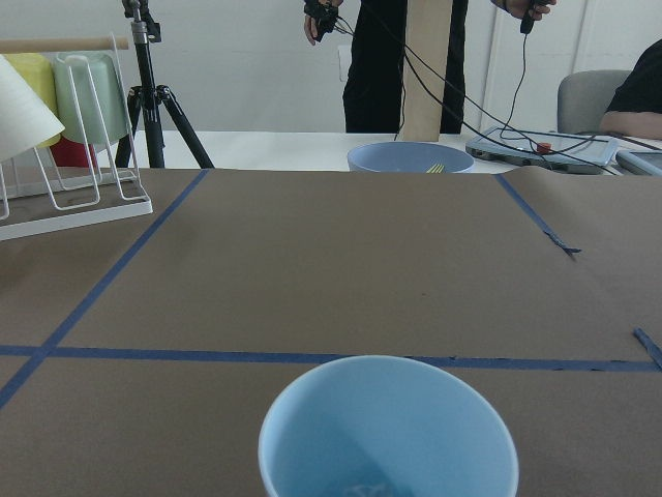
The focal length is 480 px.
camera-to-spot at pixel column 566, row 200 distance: 56.6 cm
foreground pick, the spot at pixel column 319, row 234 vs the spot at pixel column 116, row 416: the spot at pixel column 116, row 416
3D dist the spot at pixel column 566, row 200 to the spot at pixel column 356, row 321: 35.7 cm
